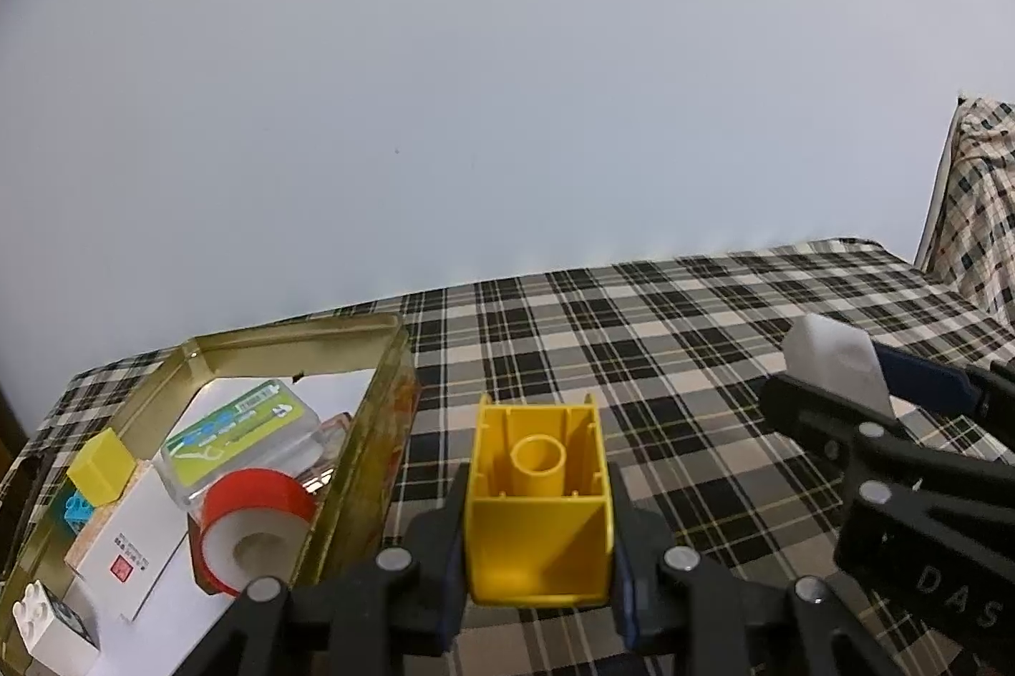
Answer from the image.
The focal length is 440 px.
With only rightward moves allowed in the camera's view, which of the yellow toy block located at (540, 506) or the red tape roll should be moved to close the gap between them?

The red tape roll.

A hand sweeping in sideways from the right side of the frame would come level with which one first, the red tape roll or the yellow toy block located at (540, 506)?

The yellow toy block.

